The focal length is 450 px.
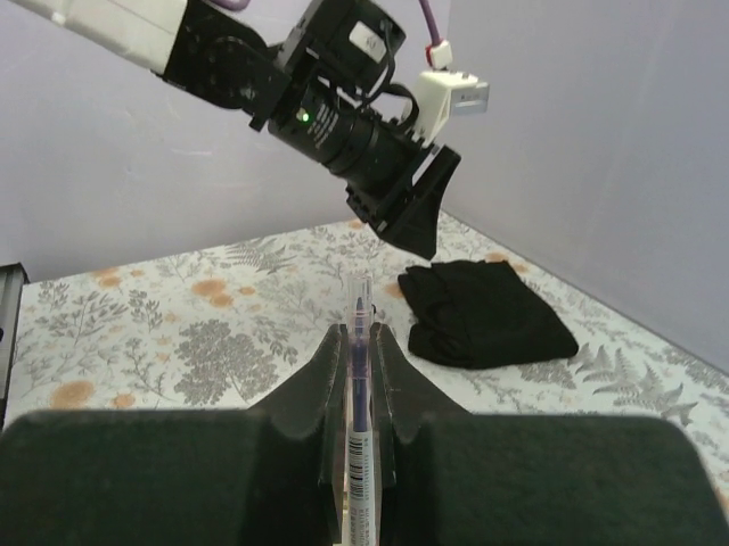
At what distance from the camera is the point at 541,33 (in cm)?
65.5

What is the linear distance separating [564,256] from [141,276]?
0.641 meters

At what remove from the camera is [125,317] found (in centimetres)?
56.0

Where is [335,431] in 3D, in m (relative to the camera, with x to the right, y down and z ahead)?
(-0.005, 0.024, 0.069)

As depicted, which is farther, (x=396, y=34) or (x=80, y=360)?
(x=80, y=360)

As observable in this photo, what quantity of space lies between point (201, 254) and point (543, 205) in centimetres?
55.4

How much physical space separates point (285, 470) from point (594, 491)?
0.091 feet

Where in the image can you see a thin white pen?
(359, 375)

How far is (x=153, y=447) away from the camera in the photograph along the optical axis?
3.2 cm

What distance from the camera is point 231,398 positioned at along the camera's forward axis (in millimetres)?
454

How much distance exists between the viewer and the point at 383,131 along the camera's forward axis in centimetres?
37.2

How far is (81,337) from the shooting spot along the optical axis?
20.64 inches

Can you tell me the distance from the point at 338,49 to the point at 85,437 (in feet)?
1.095

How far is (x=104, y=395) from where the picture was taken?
1.472 feet

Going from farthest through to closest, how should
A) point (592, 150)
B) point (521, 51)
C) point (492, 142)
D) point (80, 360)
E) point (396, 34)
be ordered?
1. point (492, 142)
2. point (521, 51)
3. point (592, 150)
4. point (80, 360)
5. point (396, 34)

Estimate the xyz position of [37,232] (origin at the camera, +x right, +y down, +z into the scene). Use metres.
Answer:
(-0.474, -0.066, 0.640)

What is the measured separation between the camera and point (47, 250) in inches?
25.87
